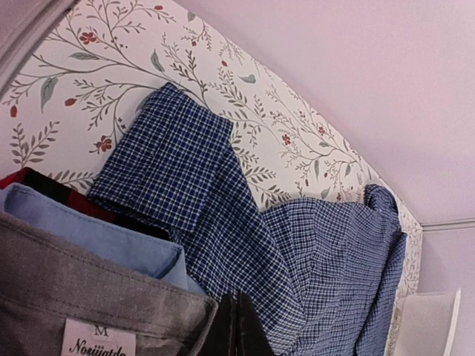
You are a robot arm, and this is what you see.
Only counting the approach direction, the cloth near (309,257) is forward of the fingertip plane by 0.173 m.
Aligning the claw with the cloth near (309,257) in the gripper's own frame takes 0.097 m to the right and 0.146 m down.
